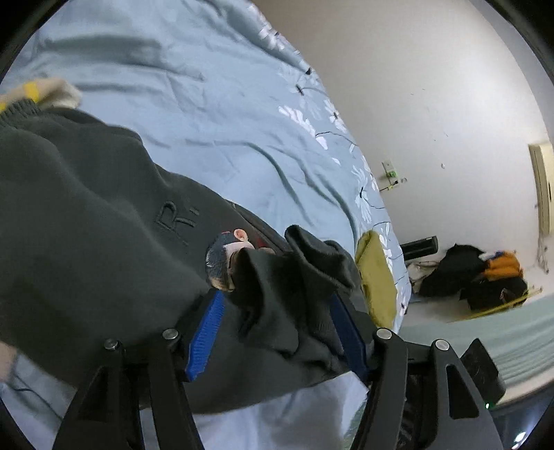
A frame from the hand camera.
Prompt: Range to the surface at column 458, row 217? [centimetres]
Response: approx. 135.8 cm

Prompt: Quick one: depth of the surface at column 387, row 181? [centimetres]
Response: approx. 162.3 cm

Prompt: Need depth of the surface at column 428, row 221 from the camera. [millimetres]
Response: approx. 1543 mm

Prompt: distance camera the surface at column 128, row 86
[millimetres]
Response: approx. 182 mm

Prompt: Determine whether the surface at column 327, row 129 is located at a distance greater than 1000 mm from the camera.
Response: no

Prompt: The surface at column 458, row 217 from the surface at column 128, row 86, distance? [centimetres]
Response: approx. 214.7 cm

